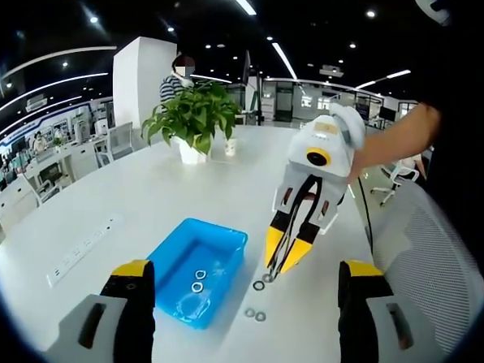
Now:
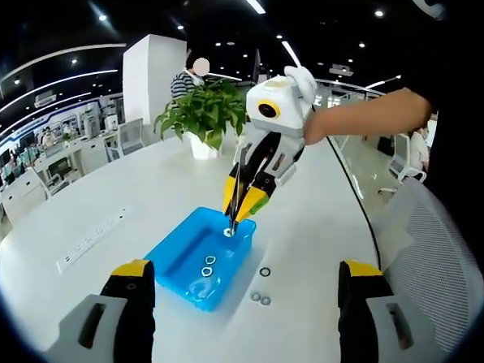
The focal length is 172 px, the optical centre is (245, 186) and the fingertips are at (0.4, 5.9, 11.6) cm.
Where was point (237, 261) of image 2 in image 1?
[229, 275]
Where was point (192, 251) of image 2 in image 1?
[181, 265]
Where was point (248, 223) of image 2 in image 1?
[239, 235]
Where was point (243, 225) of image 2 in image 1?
[234, 236]
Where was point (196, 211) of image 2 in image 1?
[184, 222]
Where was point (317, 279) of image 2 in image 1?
[314, 291]
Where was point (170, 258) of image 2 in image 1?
[159, 273]
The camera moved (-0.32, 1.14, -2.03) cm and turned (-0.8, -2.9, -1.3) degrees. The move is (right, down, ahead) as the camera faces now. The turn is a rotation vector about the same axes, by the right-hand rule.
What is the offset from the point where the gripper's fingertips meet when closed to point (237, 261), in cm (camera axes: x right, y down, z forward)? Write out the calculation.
Match in image 1: (229, 275)
Lens distortion: too large to triangulate
Depth ≈ 24.3 cm
Right of the camera ≈ -1.1 cm
Down from the camera ≈ 11.4 cm
From the fingertips = (right, down, depth) - fingertips = (-1.1, 11.4, 24.3) - (0.4, 5.9, 11.6) = (-1.5, 5.5, 12.7) cm
If I closed now, would that point be between the fingertips? no
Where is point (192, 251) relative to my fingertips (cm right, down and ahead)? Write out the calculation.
Match in image 1: (181, 265)
Lens distortion: too large to triangulate
Depth ≈ 28.8 cm
Right of the camera ≈ -9.5 cm
Down from the camera ≈ 11.8 cm
From the fingertips = (right, down, depth) - fingertips = (-9.5, 11.8, 28.8) - (0.4, 5.9, 11.6) = (-9.9, 5.9, 17.2) cm
If I closed now, would that point be between the fingertips? no
